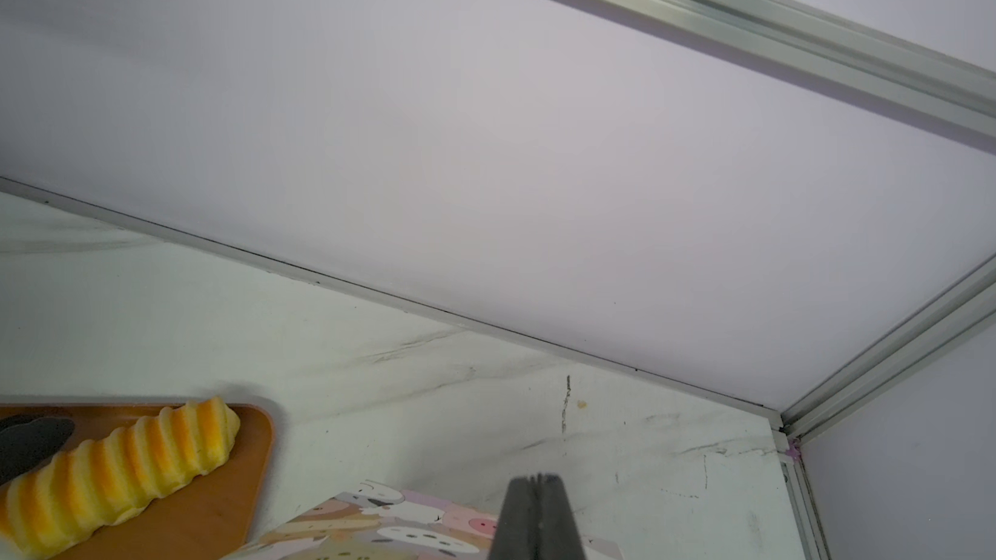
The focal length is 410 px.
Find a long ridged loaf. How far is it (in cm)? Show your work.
Location: (100, 482)
Edge pixels: (96, 441), (132, 516)
Span in the image = sqrt((132 - 96)^2 + (516 - 441)^2) = 83 px
True span ≈ 6.1 cm
Distance from the camera = focal length * true span / span in the image = 410 * 6.1 / 83 = 30.1 cm
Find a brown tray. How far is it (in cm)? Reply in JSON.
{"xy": [193, 525], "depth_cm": 32.8}
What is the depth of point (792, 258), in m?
0.410
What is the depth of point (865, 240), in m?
0.386
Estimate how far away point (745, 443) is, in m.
0.504
